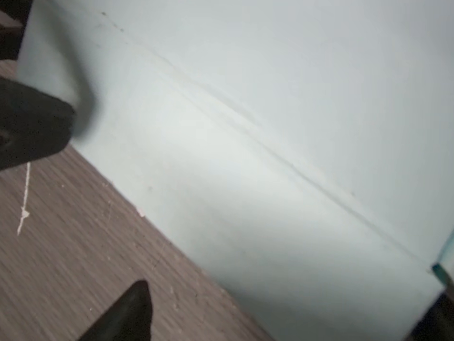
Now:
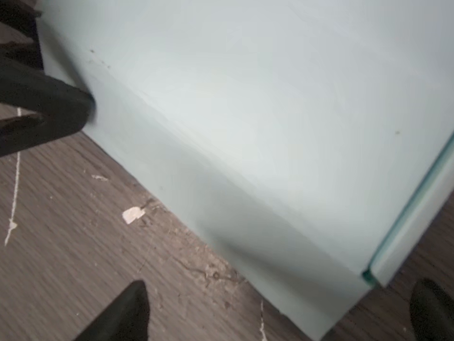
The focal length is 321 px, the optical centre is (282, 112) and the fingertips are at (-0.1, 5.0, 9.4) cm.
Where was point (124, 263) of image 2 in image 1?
[138, 258]
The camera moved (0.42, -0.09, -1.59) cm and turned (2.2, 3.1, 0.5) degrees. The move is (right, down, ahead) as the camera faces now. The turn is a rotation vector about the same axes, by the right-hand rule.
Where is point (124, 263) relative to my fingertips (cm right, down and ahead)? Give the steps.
Same point in image 1: (138, 258)
Lens distortion: small
With the camera's turn undone = (138, 258) rotated by (-2.2, -3.1, -0.5) degrees = (115, 279)
Disparity in y = 279 - 263 = 16 px
Pixels from centre = 279 - 112 = 167 px
Depth = (focal length · move down - pixels from centre · move ahead) / disparity = (321 · (-0.09) - 167 · (-1.59)) / 16 = (-28.89 - (-265.53)) / 16 = 236.64 / 16 = 14.8 cm
Right of the camera ≈ -7.3 cm
Down from the camera ≈ 6.5 cm
From the fingertips = (right, down, depth) - fingertips = (-7.3, 6.5, 14.8) - (-0.1, 5.0, 9.4) = (-7.2, 1.5, 5.4) cm
Would closing now pinch that exact spot? no
